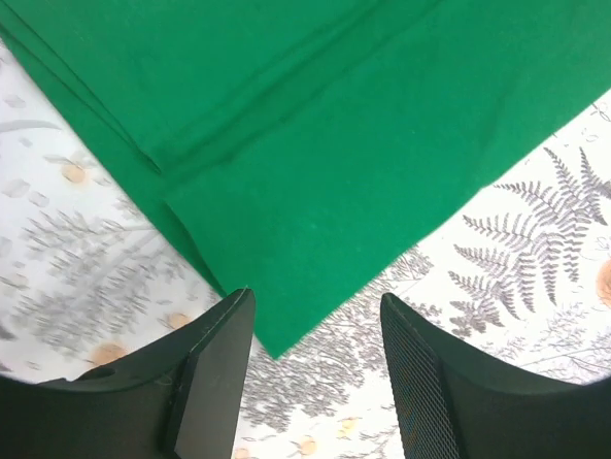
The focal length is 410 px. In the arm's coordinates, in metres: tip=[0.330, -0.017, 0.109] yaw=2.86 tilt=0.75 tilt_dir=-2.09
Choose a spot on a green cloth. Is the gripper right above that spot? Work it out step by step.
Green cloth: at (295, 139)
Going straight down, the gripper lands at: (282, 258)
Error right in the picture ≈ 0.007 m
Error up in the picture ≈ 0.068 m
Picture right, in the arm's axes = (cos(yaw), sin(yaw)) = (cos(2.86), sin(2.86)) = (-0.961, 0.278)
Picture up, in the arm's axes = (-sin(yaw), cos(yaw)) = (-0.278, -0.961)
Move = error right × picture right + error up × picture up = 0.007 × (-0.961, 0.278) + 0.068 × (-0.278, -0.961) = (-0.026, -0.063) m
New position = tip + move = (0.330, -0.017) + (-0.026, -0.063) = (0.304, -0.080) m
Distance to move = √((-0.026)² + (-0.063)²) = 0.068 m
Lined up (within 0.02 m)? 0.068 ≥ 0.02, so no
